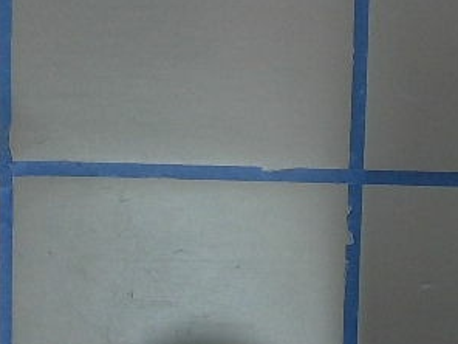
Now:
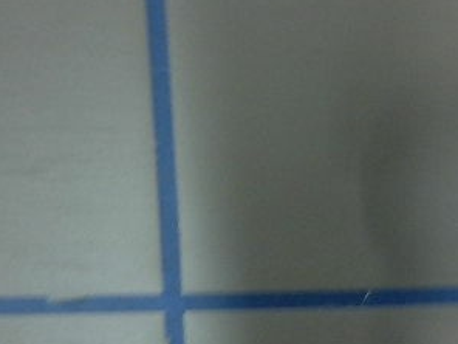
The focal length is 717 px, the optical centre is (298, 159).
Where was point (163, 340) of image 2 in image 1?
[346, 206]
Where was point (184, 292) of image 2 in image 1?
[365, 169]
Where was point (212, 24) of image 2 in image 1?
out of view
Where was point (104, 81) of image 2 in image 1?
[317, 5]
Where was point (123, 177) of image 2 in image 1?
[325, 78]
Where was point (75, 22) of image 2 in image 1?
out of view
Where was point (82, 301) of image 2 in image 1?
[288, 172]
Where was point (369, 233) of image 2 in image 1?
out of view
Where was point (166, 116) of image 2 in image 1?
[361, 34]
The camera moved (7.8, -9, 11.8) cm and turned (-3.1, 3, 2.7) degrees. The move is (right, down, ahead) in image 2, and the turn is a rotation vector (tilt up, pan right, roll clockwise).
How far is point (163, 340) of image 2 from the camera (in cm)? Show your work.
Match in image 1: (346, 206)
Lens distortion: small
Corrected for the turn = (346, 206) rotated by (3.1, -3, -2.7) degrees = (310, 166)
Parallax in y = 166 - 340 = -174 px
Pixels from centre = 166 - 159 = 7 px
Depth = (focal length · move down - pixels from centre · move ahead) / parallax = (717 · (-9) - 7 · 11.8) / (-174) = (-6453 - 82.6) / (-174) = -6535.6 / (-174) = 37.6 cm
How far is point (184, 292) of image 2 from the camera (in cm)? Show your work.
Match in image 1: (365, 169)
Lens distortion: small
Corrected for the turn = (365, 169) rotated by (3.1, -3, -2.7) degrees = (327, 128)
Parallax in y = 128 - 292 = -164 px
Pixels from centre = 128 - 159 = -31 px
Depth = (focal length · move down - pixels from centre · move ahead) / parallax = (717 · (-9) - (-31) · 11.8) / (-164) = (-6453 - (-365.8)) / (-164) = -6087.2 / (-164) = 37.1 cm
